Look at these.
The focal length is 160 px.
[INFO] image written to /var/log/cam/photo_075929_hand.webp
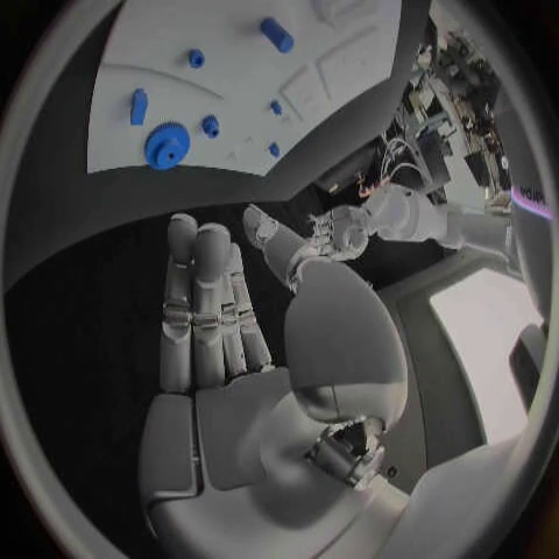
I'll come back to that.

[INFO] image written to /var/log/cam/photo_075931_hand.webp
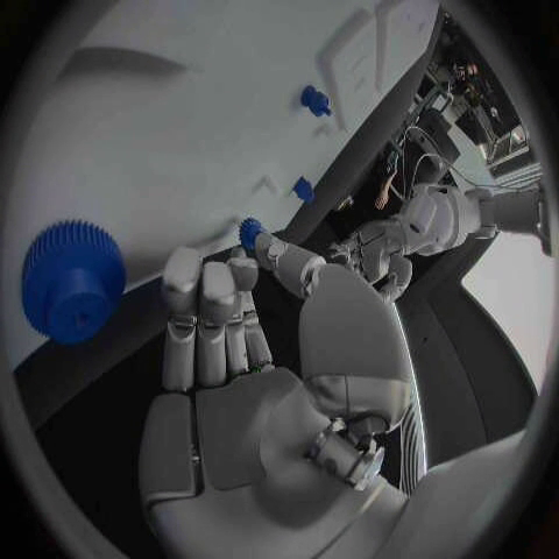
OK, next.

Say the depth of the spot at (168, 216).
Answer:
Close to 7.8 cm.
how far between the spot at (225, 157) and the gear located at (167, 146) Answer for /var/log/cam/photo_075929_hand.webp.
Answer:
Straight line: 13.1 cm.
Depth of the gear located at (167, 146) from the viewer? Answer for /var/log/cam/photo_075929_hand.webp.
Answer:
13.3 cm or so.
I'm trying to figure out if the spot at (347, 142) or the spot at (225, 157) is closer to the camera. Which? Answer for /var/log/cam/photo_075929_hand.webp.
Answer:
the spot at (225, 157)
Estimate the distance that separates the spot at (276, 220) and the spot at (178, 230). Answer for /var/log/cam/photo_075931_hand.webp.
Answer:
I'd say 15.6 cm.
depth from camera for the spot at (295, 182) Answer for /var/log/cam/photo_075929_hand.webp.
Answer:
It's roughly 59.8 cm from the lens.
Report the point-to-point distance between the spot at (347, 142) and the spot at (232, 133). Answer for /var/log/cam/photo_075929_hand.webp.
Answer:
Looks like 46.1 cm.
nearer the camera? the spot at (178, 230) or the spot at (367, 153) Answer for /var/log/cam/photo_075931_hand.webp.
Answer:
The spot at (178, 230) is closer to the camera.
